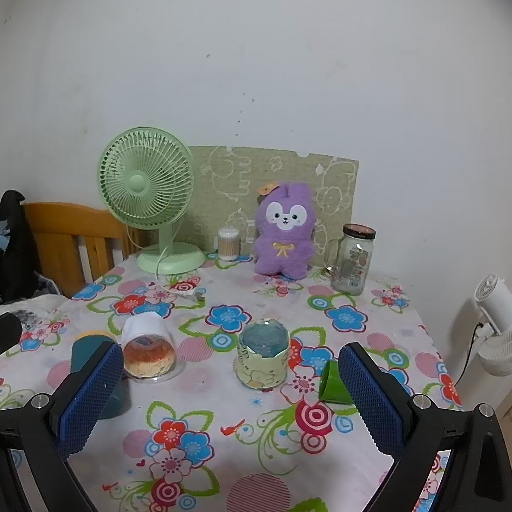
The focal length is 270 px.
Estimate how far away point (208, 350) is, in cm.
37.8
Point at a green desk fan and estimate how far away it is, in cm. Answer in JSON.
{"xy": [145, 168], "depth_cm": 47.4}
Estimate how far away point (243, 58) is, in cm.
51.4
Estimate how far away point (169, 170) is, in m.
0.480
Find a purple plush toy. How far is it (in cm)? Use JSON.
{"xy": [284, 247], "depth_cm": 57.8}
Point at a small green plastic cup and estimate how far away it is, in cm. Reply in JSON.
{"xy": [331, 389], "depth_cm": 26.7}
